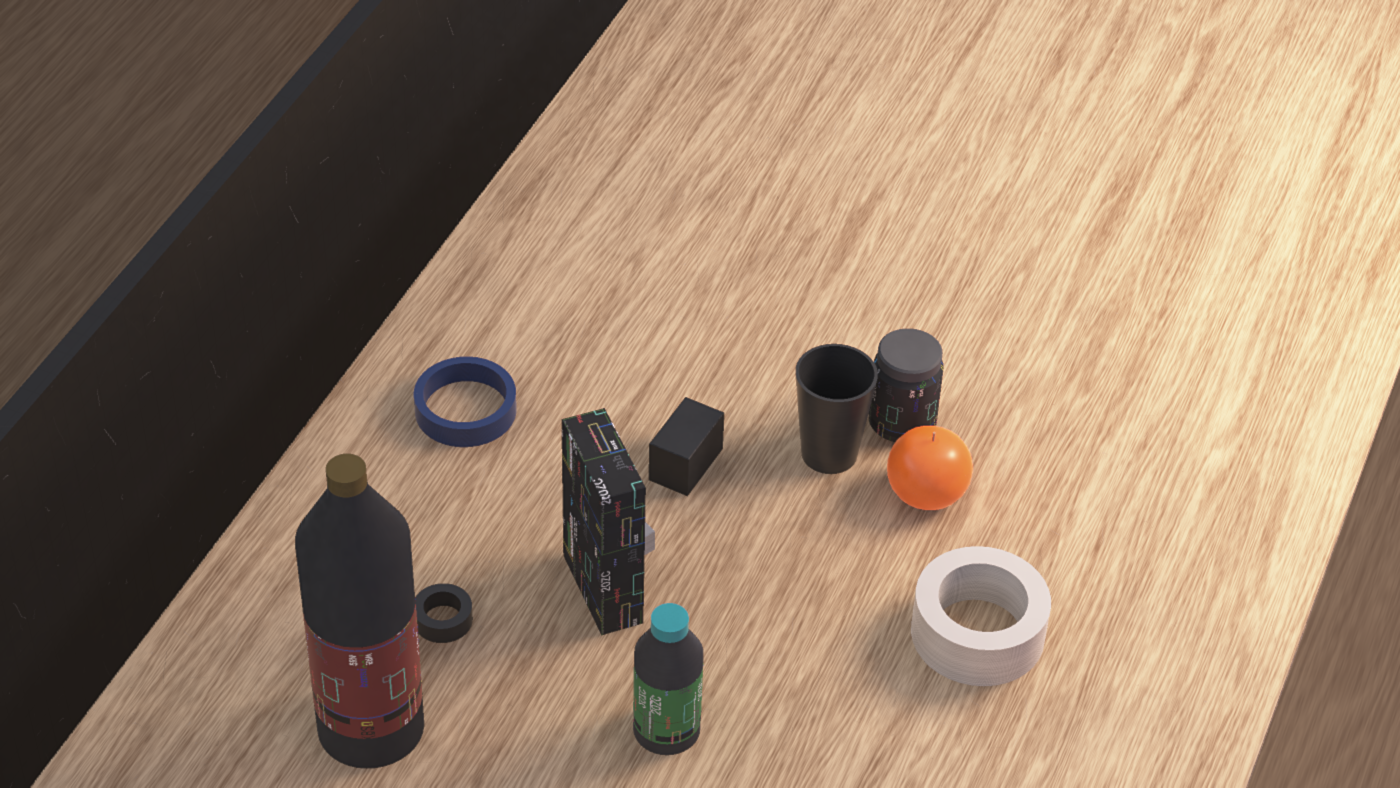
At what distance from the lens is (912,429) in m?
2.41

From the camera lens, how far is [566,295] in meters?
2.60

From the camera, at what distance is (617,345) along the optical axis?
2.56 metres

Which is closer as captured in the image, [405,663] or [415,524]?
[405,663]

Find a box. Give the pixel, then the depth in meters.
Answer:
(686,446), 2.400 meters

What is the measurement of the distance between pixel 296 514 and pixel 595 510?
0.33 m

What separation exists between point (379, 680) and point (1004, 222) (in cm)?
88.5

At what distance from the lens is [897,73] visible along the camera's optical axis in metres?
2.86

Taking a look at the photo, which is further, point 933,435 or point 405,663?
point 933,435

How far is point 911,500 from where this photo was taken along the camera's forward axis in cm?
239.2

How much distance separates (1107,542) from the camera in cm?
239.9

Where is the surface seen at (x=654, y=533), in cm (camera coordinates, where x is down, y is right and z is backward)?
(12.2, -4.0, -236.2)

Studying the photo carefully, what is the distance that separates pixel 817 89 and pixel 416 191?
17.05 inches

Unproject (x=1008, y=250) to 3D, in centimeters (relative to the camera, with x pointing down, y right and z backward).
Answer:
(-14.1, 30.3, -266.5)

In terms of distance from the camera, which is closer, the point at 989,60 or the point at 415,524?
the point at 415,524

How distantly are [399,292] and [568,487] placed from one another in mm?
659

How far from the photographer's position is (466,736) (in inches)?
87.80

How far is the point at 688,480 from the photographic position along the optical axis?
2.41m
